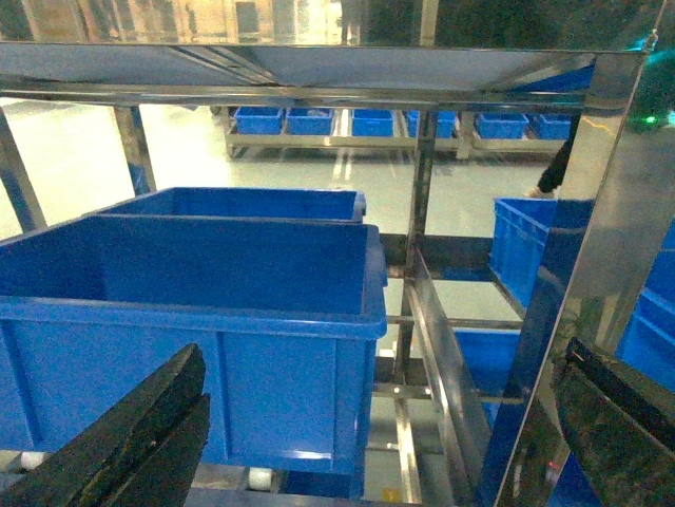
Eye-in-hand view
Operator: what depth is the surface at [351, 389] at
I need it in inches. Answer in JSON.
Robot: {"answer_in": 14.9}
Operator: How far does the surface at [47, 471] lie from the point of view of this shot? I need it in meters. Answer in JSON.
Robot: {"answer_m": 0.067}
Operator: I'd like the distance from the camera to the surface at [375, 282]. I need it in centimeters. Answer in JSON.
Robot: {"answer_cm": 42.8}
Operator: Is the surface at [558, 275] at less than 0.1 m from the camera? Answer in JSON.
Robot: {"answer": false}
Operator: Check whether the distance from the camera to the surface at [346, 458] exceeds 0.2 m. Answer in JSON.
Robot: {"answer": true}
